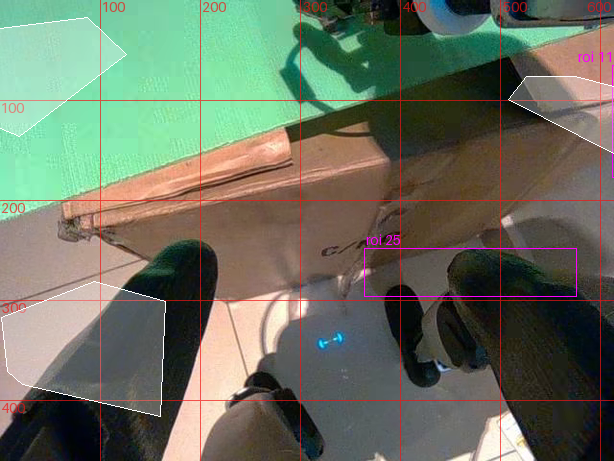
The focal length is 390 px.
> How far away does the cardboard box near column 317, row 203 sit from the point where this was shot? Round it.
12 inches
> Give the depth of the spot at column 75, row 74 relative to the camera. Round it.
11 inches
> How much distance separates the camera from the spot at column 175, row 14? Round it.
11 inches
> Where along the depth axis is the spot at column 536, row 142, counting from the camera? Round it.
12 inches
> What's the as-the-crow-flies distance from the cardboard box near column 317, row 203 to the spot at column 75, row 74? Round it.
8 inches
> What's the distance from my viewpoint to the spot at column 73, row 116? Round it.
10 inches
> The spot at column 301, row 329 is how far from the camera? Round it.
28 inches
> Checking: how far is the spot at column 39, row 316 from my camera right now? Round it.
27 inches
